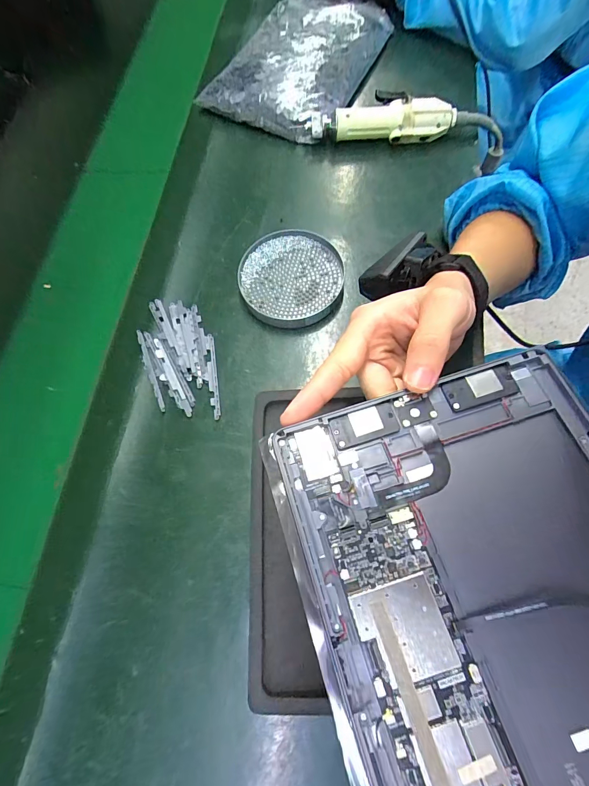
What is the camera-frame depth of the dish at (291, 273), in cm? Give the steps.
Edge pixels: (237, 279), (344, 279)
Real size parallel to the image plane ~ 12.0 cm
Size in pixels = 344 - 237 = 107 px
Focal length ~ 370 px
Distance from the camera = focal length * real size / size in pixels = 370 * 12.0 / 107 = 41.5 cm
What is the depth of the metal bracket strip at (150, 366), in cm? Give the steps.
Edge pixels: (140, 330), (162, 413)
Real size parallel to the image plane ~ 8.9 cm
Size in pixels = sqrt((162 - 140)**2 + (413 - 330)**2) = 86 px
Distance from the camera = focal length * real size / size in pixels = 370 * 8.9 / 86 = 38.3 cm
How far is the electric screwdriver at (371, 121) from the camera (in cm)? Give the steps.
Edge pixels: (305, 119), (457, 119)
Real size parallel to the image plane ~ 19.4 cm
Size in pixels = 457 - 305 = 152 px
Distance from the camera = focal length * real size / size in pixels = 370 * 19.4 / 152 = 47.2 cm
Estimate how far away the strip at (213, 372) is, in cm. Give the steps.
Edge pixels: (208, 334), (216, 420)
Real size parallel to the image plane ~ 9.0 cm
Size in pixels = sqrt((216 - 208)**2 + (420 - 334)**2) = 86 px
Distance from the camera = focal length * real size / size in pixels = 370 * 9.0 / 86 = 38.7 cm
